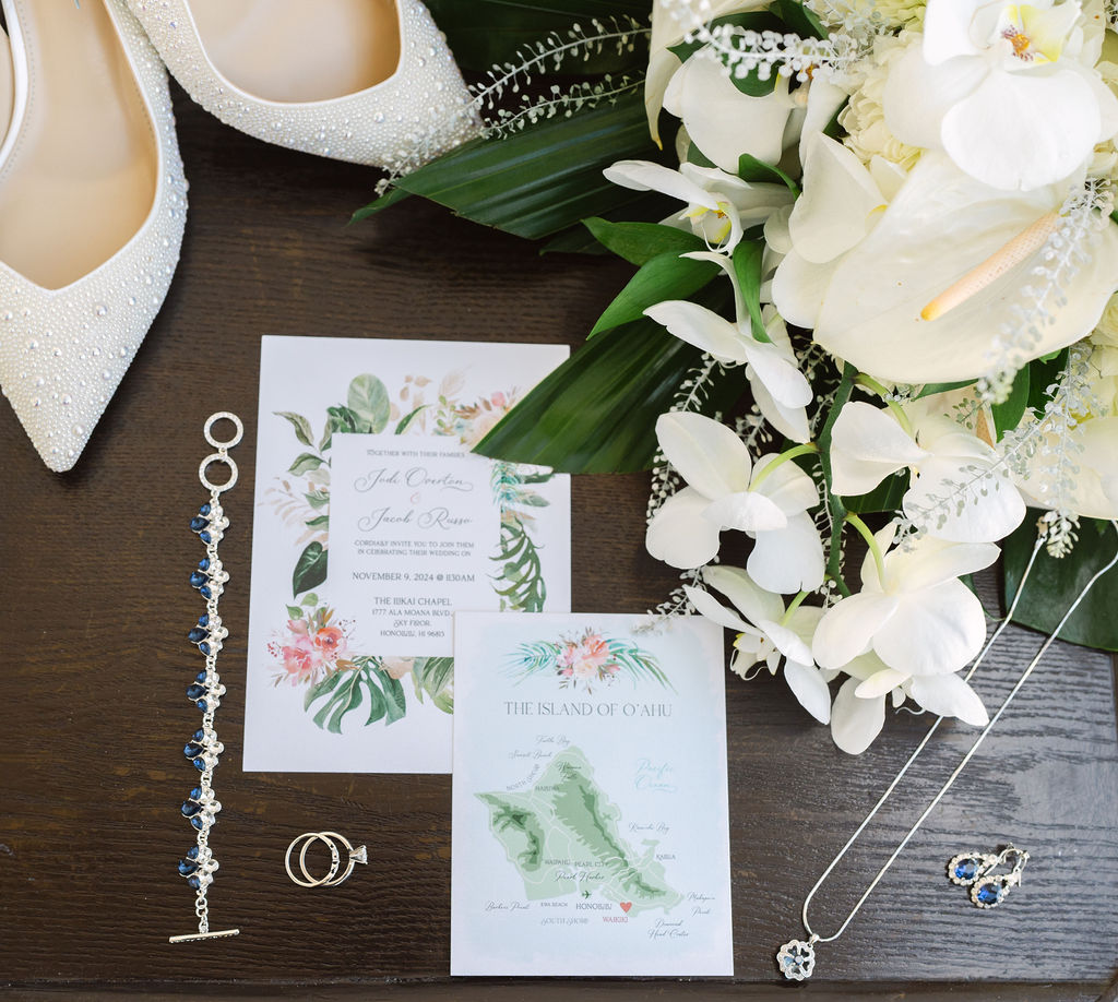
how long is the silver bracelet @ (205, 679)
No need to be exact.
Answer:
The length of the silver bracelet @ (205, 679) is about 21 centimeters.
Would the wedding invitation card @ (384, 545) go between two walls 8 centimeters apart?
Answer:
no
How far does the wedding invitation card @ (384, 545) lie from the point of view of this shot? No need to be exact.
Answer:
The scene depth at the wedding invitation card @ (384, 545) is 52 centimeters.
